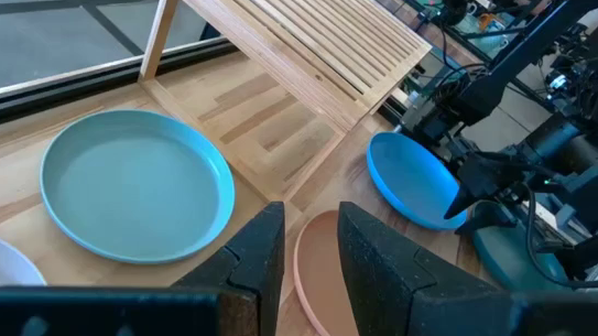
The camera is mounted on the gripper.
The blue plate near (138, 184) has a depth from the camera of 372 millimeters.
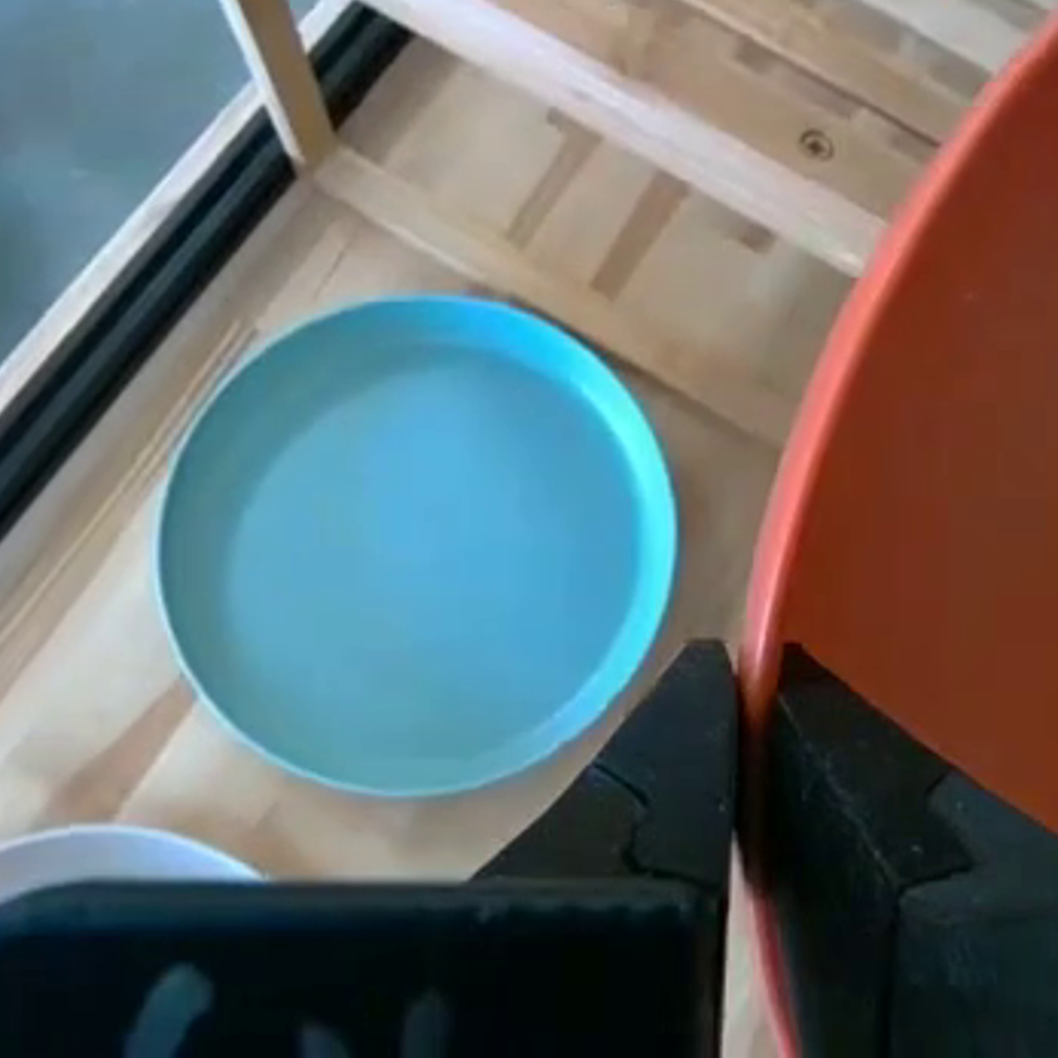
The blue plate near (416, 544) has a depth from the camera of 376 millimeters.
